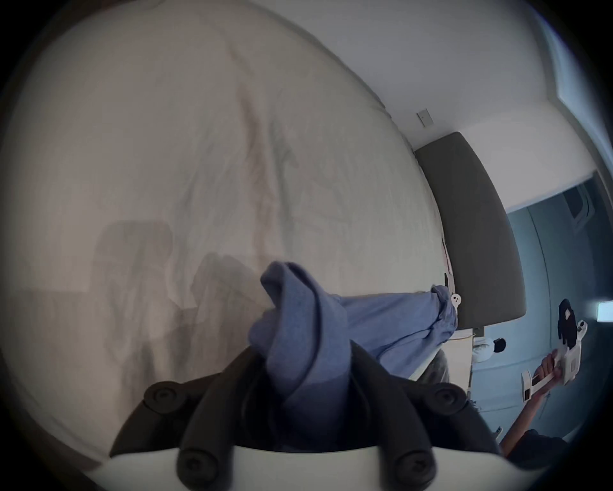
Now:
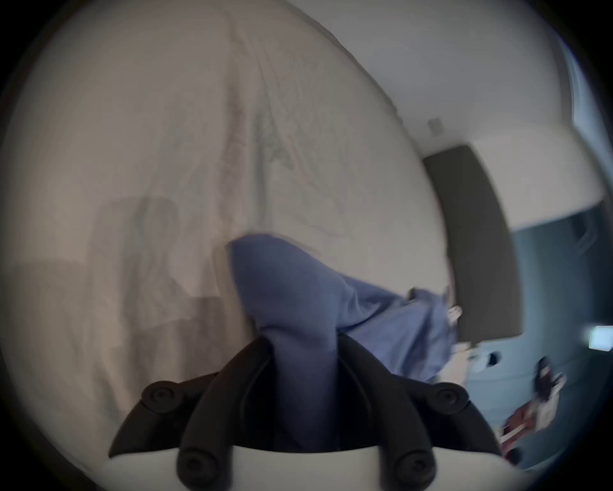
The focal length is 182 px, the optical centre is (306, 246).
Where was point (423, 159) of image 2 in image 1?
[415, 152]
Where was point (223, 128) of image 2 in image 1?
[243, 135]
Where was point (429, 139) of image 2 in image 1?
[418, 132]
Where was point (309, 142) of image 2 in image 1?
[310, 144]
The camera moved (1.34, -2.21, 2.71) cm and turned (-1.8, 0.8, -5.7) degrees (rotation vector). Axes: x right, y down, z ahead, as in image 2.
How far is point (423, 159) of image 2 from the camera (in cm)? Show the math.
In image 1: (415, 152)
Lens distortion: too large to triangulate
Depth ≈ 128.6 cm
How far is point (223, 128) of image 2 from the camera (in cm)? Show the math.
In image 1: (243, 135)
Lens distortion: too large to triangulate
Depth ≈ 10.9 cm
